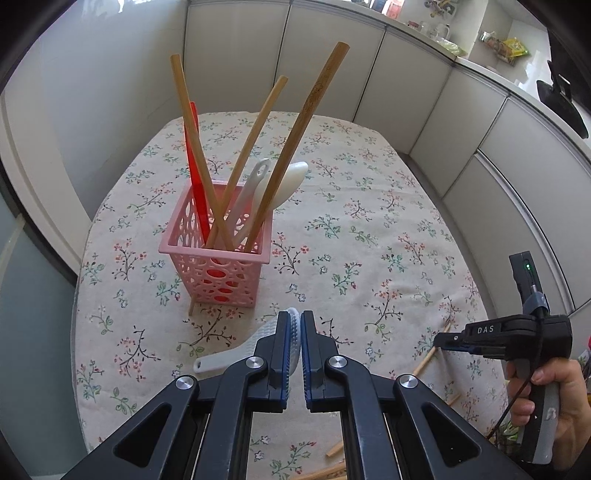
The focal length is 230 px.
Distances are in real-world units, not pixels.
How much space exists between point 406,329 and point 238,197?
0.241m

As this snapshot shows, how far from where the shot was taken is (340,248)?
29.8cm

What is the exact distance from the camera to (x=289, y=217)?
0.311 m

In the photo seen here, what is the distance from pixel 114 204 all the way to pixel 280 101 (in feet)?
2.858

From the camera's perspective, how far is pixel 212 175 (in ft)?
1.097

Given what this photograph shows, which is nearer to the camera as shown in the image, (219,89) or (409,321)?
(409,321)

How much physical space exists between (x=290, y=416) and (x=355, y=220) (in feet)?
0.897

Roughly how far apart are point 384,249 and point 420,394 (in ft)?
0.910

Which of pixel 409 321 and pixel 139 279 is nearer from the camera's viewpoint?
pixel 139 279

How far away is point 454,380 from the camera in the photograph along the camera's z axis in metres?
0.219

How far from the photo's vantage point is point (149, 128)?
1.742ft

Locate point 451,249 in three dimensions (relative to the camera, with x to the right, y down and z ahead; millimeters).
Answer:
(286, -20, 352)

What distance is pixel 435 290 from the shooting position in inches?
11.52

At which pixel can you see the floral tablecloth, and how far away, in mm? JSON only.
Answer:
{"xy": [369, 221], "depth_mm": 336}

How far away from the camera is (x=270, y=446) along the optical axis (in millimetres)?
156

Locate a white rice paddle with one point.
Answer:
(221, 360)

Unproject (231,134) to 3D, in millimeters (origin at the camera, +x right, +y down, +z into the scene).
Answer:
(-138, -262, 412)

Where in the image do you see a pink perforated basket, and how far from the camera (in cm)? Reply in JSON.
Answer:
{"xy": [214, 266], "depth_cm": 16.0}

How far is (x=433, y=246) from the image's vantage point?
1.120 feet
